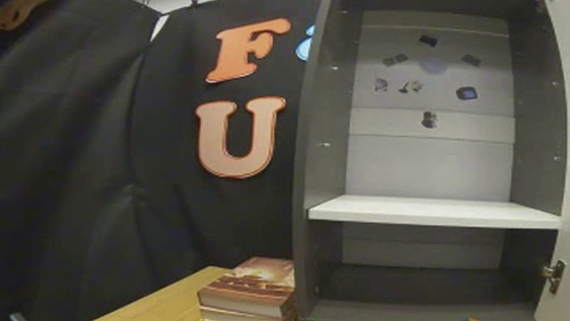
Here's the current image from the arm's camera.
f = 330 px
Operator: camera to the open cabinet seen at 430,307 distance pls
Robot: Approximately 0.469 meters.
Operator: For my depth test, please say which of the point at 409,149 and the point at 538,309 is the farther object.
Robot: I'd go with the point at 409,149.
Operator: depth check: the point at 413,74 vs the point at 463,218, which is farther
Robot: The point at 413,74.
Operator: How far is the shelf seen at 435,212 from me, looking through this camera?
Robot: Roughly 0.449 meters from the viewpoint.
